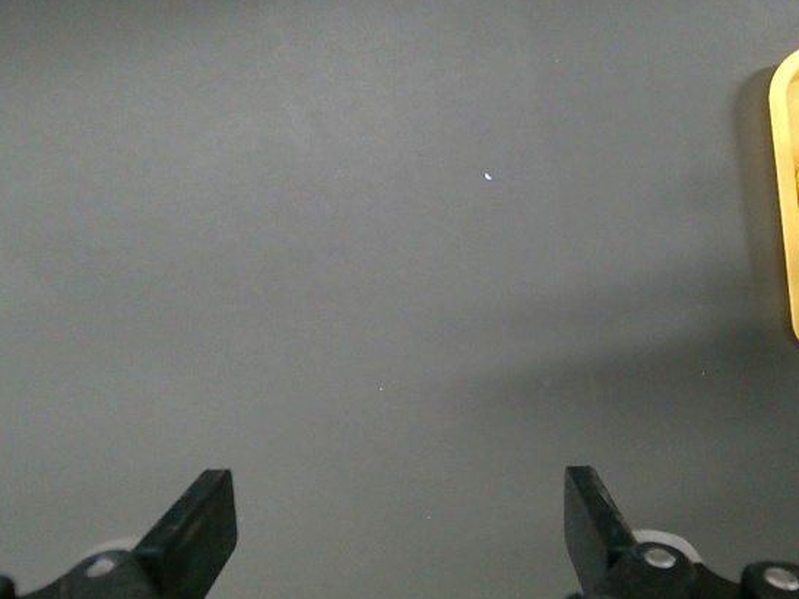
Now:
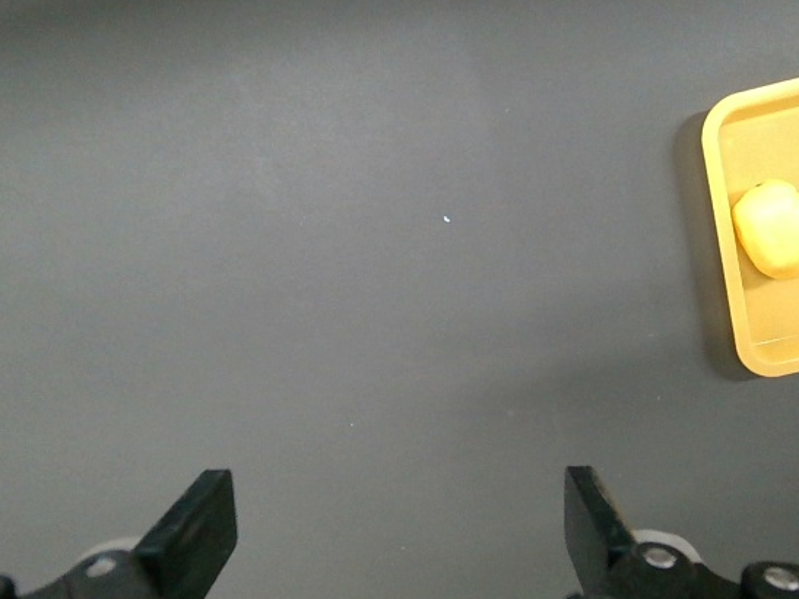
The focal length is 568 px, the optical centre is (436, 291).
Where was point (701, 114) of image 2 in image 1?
[769, 69]
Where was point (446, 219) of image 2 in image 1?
[487, 177]
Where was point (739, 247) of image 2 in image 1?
out of view
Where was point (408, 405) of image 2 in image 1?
[440, 372]
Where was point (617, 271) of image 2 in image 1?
[667, 237]
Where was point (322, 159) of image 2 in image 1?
[358, 109]
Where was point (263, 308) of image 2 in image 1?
[292, 266]
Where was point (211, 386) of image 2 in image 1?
[236, 345]
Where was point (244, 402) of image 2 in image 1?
[270, 363]
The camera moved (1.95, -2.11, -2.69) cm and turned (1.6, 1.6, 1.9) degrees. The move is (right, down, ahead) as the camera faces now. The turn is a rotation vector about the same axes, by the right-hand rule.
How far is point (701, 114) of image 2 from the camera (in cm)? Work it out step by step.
Match in image 1: (769, 69)
Lens distortion: small
Corrected for the turn = (769, 69) rotated by (-1.6, -1.6, -1.9) degrees = (738, 80)
Parallax in x = 738 - 701 = 37 px
Pixels from centre = 738 - 436 = 302 px
Depth = (focal length × move right - pixels from centre × move ahead) / parallax = (568 × 1.95 - 302 × (-2.69)) / 37 = (1107.6 - (-812.38)) / 37 = 1919.98 / 37 = 51.9 cm
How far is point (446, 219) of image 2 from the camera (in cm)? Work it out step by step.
Match in image 1: (487, 177)
Lens distortion: small
Corrected for the turn = (487, 177) rotated by (-1.6, -1.6, -1.9) degrees = (467, 192)
Parallax in y = 192 - 219 = -27 px
Pixels from centre = 192 - 291 = -99 px
Depth = (focal length × move down - pixels from centre × move ahead) / parallax = (568 × (-2.11) - (-99) × (-2.69)) / (-27) = (-1198.48 - 266.31) / (-27) = -1464.79 / (-27) = 54.3 cm
